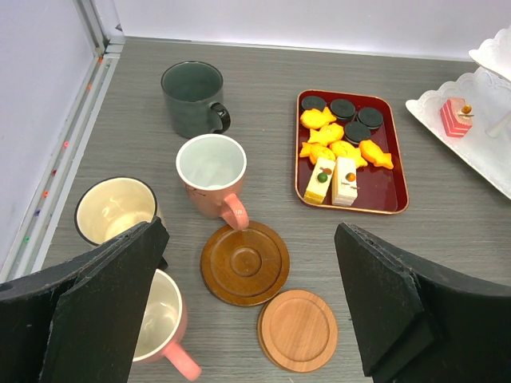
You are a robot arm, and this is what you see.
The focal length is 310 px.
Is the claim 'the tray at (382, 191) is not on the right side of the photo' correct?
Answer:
no
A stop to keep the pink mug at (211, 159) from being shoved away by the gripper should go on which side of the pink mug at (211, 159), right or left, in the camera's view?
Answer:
left
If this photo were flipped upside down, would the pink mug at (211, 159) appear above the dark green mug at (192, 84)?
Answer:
yes
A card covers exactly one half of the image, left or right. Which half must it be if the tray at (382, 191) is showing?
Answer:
left
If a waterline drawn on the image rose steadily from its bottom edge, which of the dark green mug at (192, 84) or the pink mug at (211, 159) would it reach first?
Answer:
the pink mug
